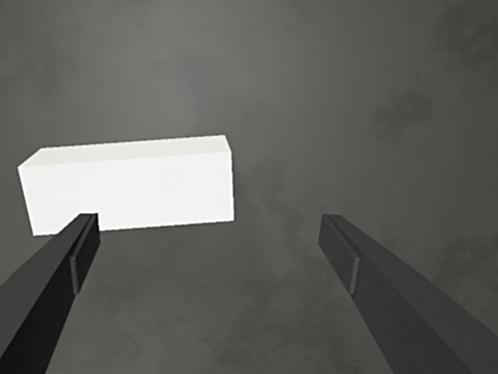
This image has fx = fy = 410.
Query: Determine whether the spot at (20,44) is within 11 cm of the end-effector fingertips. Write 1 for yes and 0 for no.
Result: 0
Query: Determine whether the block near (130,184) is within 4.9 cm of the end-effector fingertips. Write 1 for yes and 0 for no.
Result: 0
